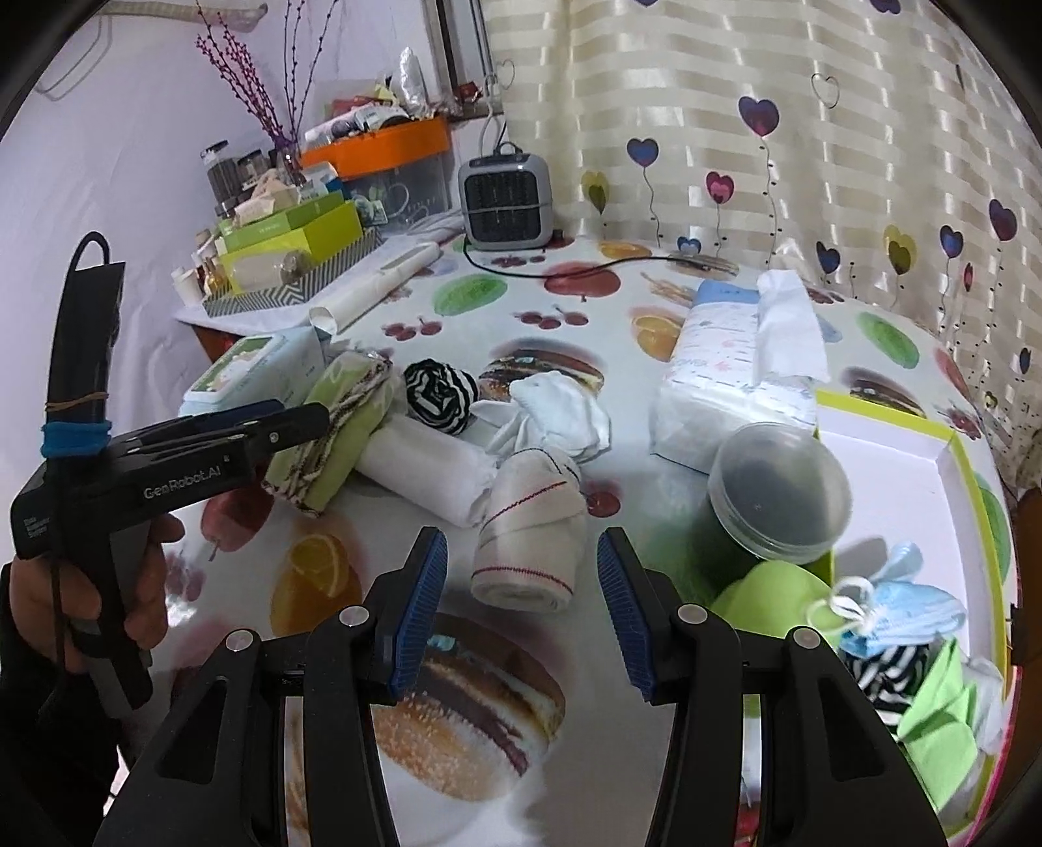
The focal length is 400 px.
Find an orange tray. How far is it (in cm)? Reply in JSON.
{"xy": [389, 148], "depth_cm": 53.0}
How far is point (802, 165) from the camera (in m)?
0.361
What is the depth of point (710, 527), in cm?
19.5
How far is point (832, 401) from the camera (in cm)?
20.8
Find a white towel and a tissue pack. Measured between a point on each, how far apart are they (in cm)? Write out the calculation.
White towel: at (533, 533), depth ≈ 16.3 cm
Tissue pack: at (710, 392), depth ≈ 18.2 cm
Difference in the image plane ≈ 10.8 cm
Depth difference = 18.2 - 16.3 = 1.9 cm
Straight-line distance = √(difference in the image plane² + depth difference²) = √(10.8² + 1.9²) = 11.0 cm
